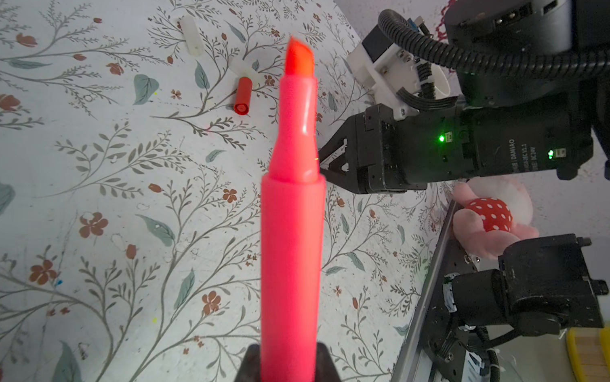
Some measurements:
Q: Tell me which of the spot at [568, 90] and the spot at [218, 66] is more distant from the lens.
A: the spot at [218, 66]
Q: How far would I have to move to get from the spot at [197, 291] to the spot at [568, 90] in a straight line?
A: approximately 26.8 centimetres
Q: The spot at [197, 291]: more than 10 centimetres from the lens or not? Write 1 for yes and 0 for no.
A: 1
Q: Tell me if the spot at [43, 88] is nearer to the camera than 30 centimetres. Write 1 for yes and 0 for no.
A: 1
